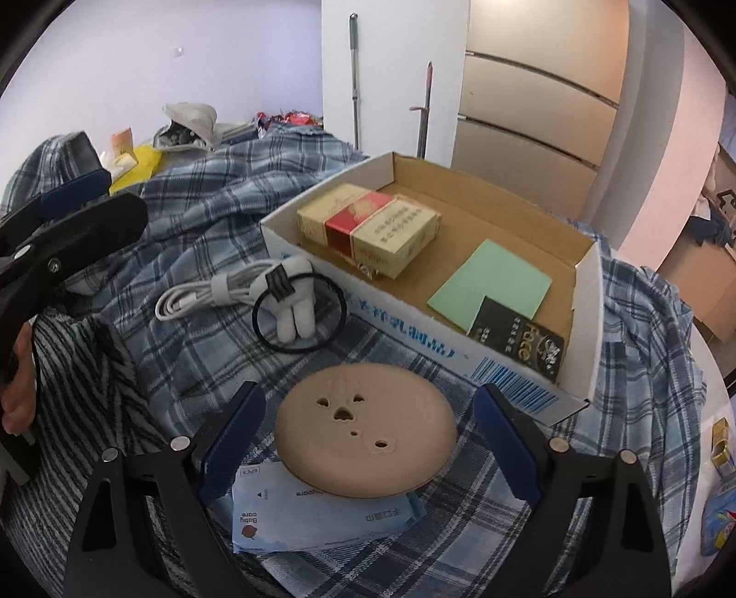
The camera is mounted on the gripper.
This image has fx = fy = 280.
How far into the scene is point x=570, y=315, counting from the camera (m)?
around 0.195 m
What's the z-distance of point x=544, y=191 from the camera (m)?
around 0.786 m
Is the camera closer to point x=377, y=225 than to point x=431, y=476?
nope
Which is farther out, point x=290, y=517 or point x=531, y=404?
point x=531, y=404
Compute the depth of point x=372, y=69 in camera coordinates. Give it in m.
around 1.152 m
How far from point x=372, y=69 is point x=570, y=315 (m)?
around 1.632 m
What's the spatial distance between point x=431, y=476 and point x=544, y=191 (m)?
around 1.028 m
